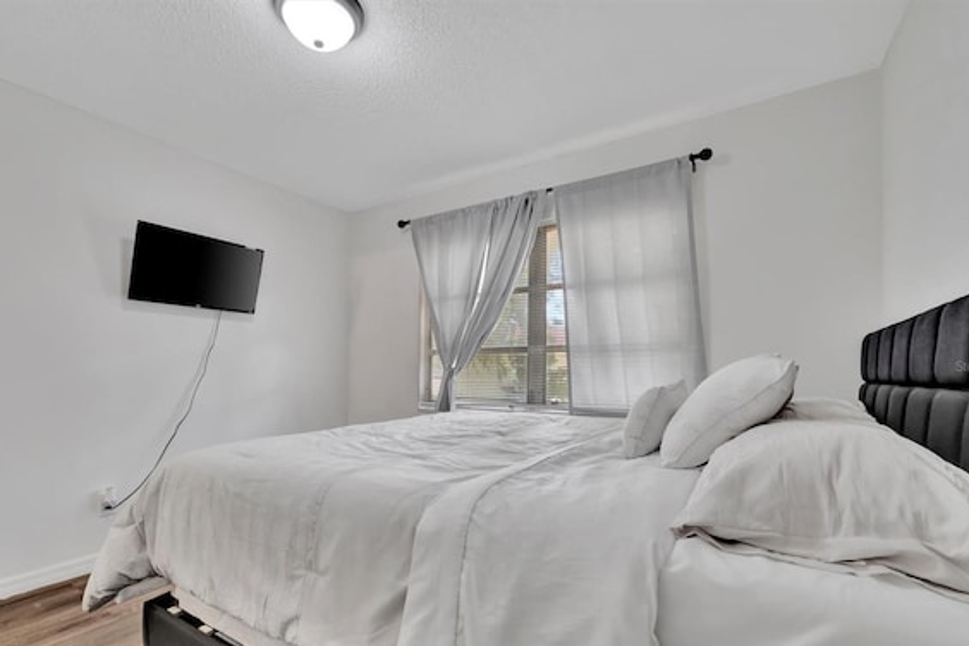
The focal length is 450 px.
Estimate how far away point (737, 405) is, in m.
1.16
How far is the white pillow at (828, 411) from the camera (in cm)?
131.0
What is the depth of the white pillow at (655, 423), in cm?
144.8
